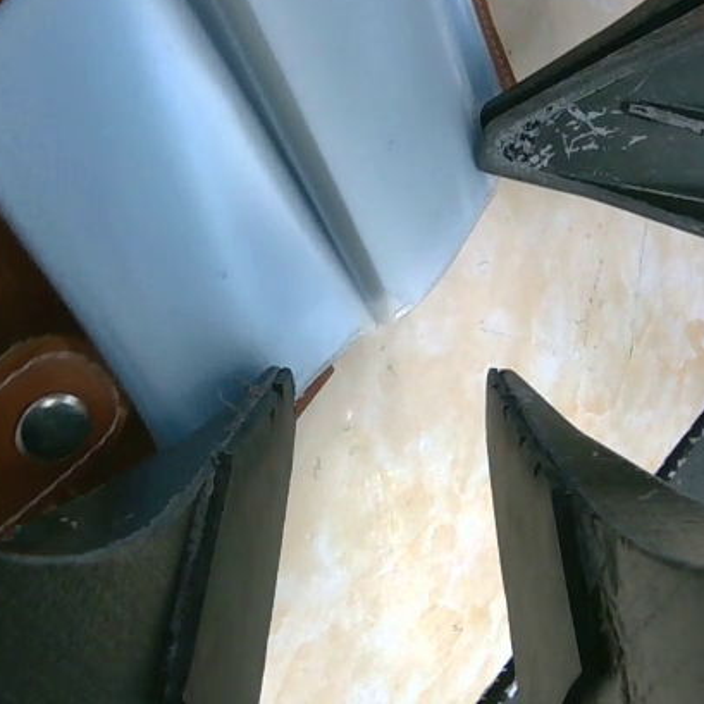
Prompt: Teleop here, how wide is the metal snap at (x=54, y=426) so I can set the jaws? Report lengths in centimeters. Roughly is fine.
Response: ~1 centimeter

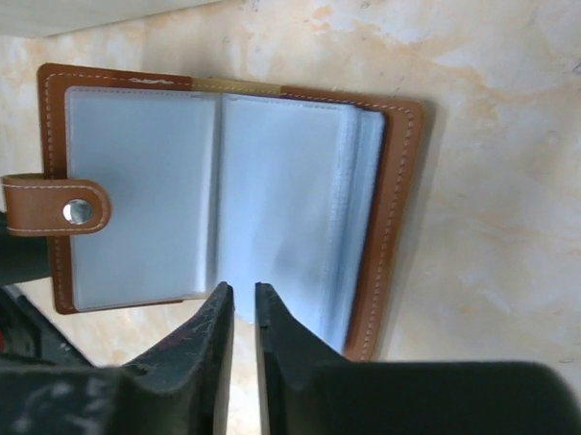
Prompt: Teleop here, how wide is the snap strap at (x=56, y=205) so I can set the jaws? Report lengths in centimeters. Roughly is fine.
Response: ~2 centimeters

